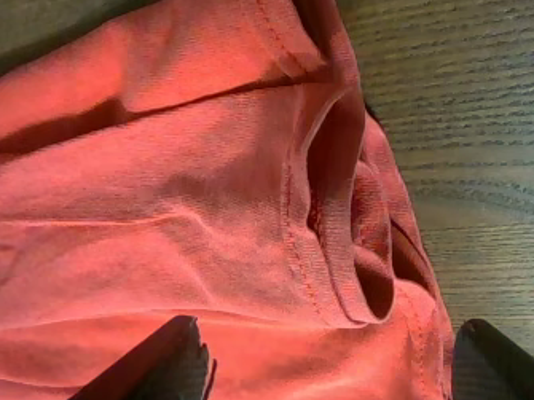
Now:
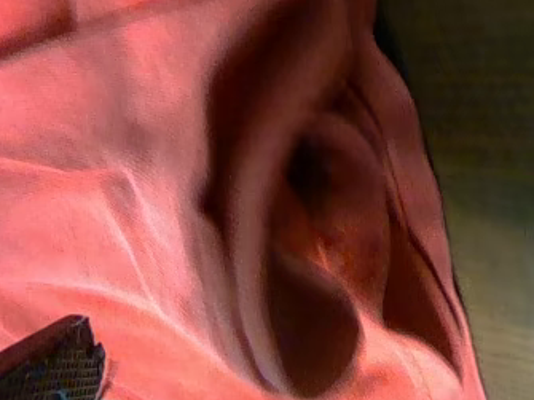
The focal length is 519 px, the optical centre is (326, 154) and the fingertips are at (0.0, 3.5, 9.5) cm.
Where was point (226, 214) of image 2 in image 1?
[326, 226]
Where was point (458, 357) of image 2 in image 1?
[432, 289]
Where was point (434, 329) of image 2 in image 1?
[417, 275]
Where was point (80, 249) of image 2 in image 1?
[131, 280]
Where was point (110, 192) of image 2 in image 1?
[170, 231]
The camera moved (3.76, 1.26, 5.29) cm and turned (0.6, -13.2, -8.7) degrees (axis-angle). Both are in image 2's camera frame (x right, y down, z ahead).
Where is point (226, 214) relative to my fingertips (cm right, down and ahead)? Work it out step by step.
In image 1: (326, 226)
Lens distortion: small
Without the rotation = (326, 226) rotated by (-0.6, 13.2, 8.7) degrees = (436, 242)
Shift in x = 436 - 226 = 210 px
Pixels from centre = 436 - 326 = 110 px
Depth = (focal length * move right - pixels from centre * move ahead) / shift = (519 * 3.76 - 110 * 5.29) / 210 = (1951.44 - 581.9) / 210 = 1369.54 / 210 = 6.5 cm
Right of the camera = (x - centre x) * depth / focal length = (226 - 326) * 6.5 / 519 = -1.3 cm
Down from the camera = (y - centre y) * depth / focal length = (214 - 154) * 6.5 / 519 = 0.8 cm
Offset = (right, down, depth) - fingertips = (-1.3, 0.8, 6.5) - (0.0, 3.5, 9.5) = (-1.3, -2.7, -3.0) cm
Between the fingers? no
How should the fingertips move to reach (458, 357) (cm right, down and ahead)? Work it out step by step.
In image 1: (432, 289)
Lens distortion: small
Without the rotation = (432, 289) rotated by (-0.6, 13.2, 8.7) degrees = (541, 330)
Shift in x = 541 - 458 = 83 px
Pixels from centre = 541 - 326 = 215 px
Depth = (focal length * move right - pixels from centre * move ahead) / shift = (519 * 3.76 - 215 * 5.29) / 83 = (1951.44 - 1137.35) / 83 = 814.09 / 83 = 9.8 cm
Right of the camera = (x - centre x) * depth / focal length = (458 - 326) * 9.8 / 519 = 2.5 cm
Down from the camera = (y - centre y) * depth / focal length = (357 - 154) * 9.8 / 519 = 3.8 cm
Offset = (right, down, depth) - fingertips = (2.5, 3.8, 9.8) - (0.0, 3.5, 9.5) = (2.5, 0.3, 0.3) cm
Between the fingers? maybe
